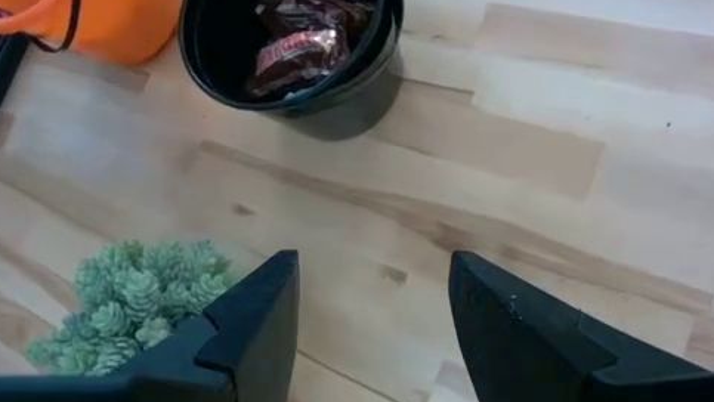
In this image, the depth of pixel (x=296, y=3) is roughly 14.1 inches.
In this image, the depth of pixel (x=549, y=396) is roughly 2.7 inches.
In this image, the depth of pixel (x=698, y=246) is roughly 11.9 inches.
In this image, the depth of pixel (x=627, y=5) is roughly 13.5 inches.
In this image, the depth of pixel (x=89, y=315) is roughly 11.2 inches.
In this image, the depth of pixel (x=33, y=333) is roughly 18.2 inches.
